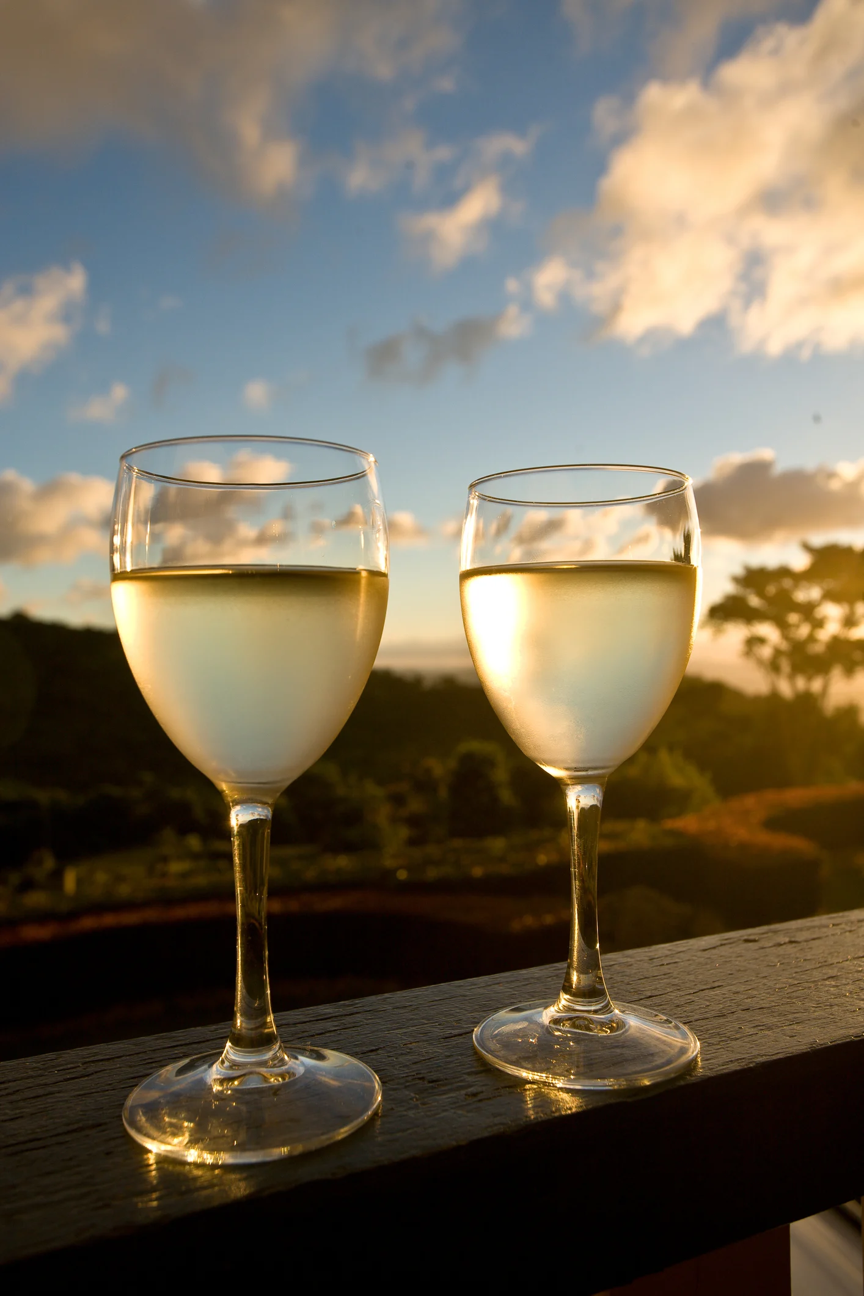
Next: overall length of the wine glass foot at x=250, y=1107.
=> 66 mm
Can you estimate how long the wine glass stem at x=252, y=933 is?
=> 71 mm
Okay, and how long is the wine glass rim at x=245, y=485?
=> 74 mm
What's the depth of the wine glass stem at x=252, y=933 in this frame?
=> 373 mm
